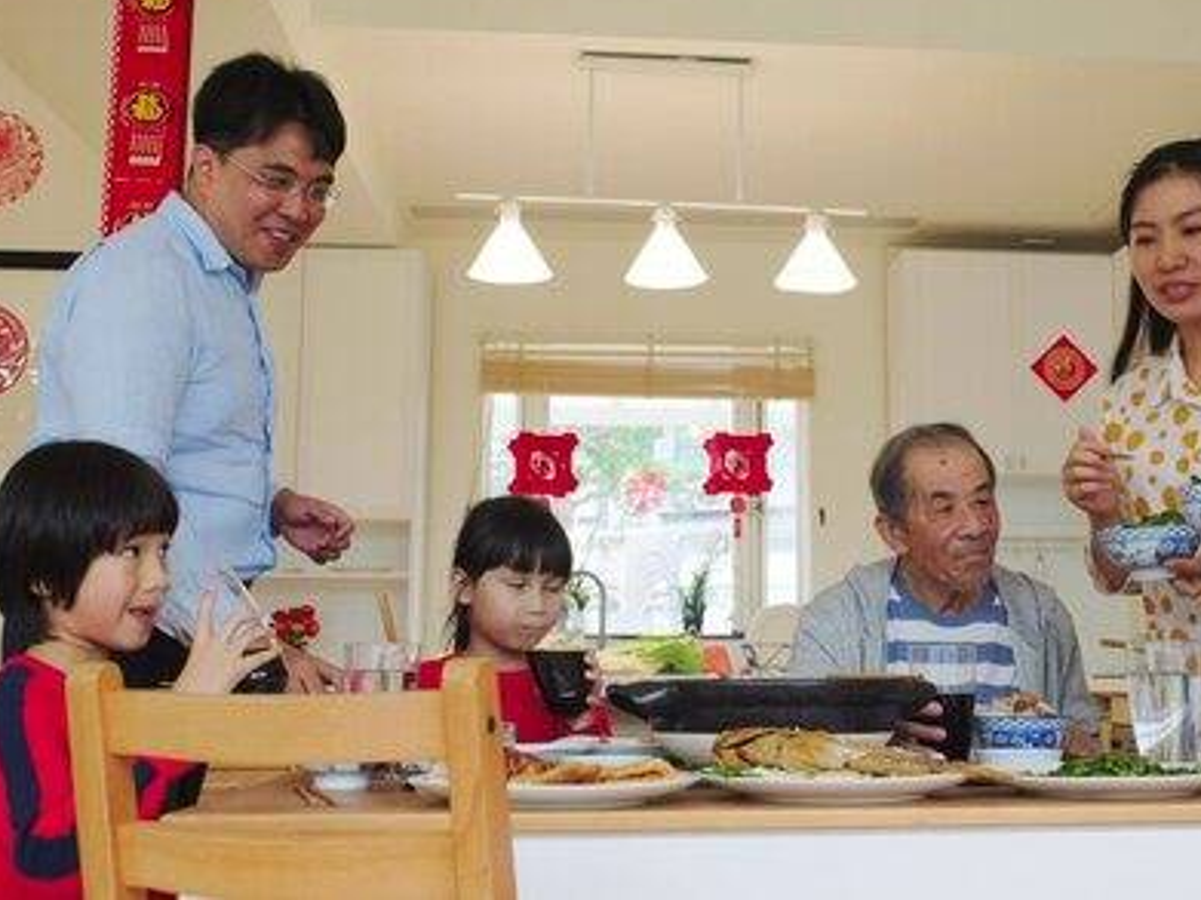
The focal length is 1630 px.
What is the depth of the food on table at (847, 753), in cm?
135.6
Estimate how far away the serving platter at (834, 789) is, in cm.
127.6
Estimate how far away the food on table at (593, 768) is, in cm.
129.5
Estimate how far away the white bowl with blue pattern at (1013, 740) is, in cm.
149.0
